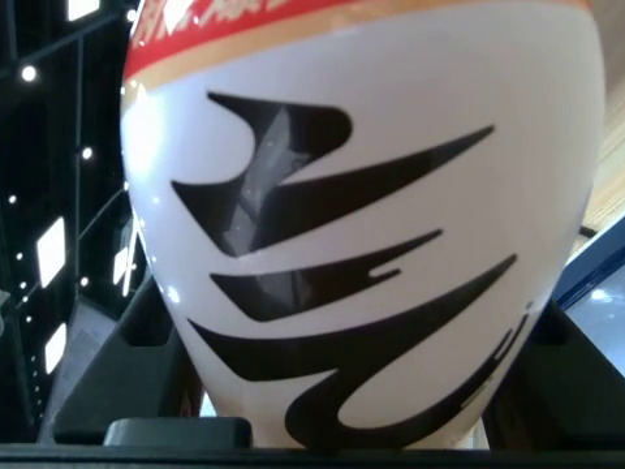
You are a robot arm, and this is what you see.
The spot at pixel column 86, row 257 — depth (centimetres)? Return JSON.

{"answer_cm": 370}

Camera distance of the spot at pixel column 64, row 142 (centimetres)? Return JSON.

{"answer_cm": 304}

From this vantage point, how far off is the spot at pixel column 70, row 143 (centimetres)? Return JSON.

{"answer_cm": 311}

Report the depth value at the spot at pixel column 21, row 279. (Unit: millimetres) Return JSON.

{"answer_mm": 3075}

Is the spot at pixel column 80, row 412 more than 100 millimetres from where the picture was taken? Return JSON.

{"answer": false}

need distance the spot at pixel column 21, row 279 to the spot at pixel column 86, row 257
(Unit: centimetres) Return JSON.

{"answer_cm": 66}

